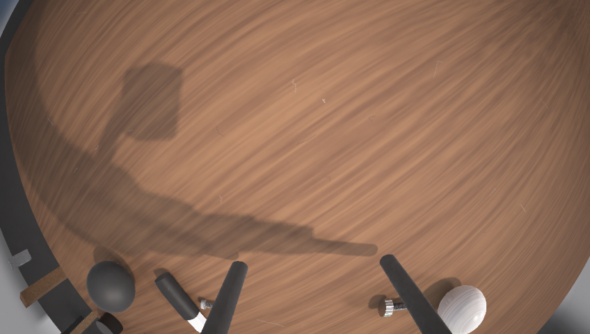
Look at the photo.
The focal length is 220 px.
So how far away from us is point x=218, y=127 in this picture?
The depth is 0.120 m.

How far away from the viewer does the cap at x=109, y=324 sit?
The cap at x=109, y=324 sits about 0.133 m away.

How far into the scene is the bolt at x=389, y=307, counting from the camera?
Somewhere near 0.124 m.

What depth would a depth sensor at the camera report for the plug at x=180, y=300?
Close to 0.125 m.

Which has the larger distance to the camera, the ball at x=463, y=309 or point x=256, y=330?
It would be point x=256, y=330.

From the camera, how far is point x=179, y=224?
Estimated at 0.128 m.

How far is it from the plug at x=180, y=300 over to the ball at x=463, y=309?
Approximately 0.203 m.

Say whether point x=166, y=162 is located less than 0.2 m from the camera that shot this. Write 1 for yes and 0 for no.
1

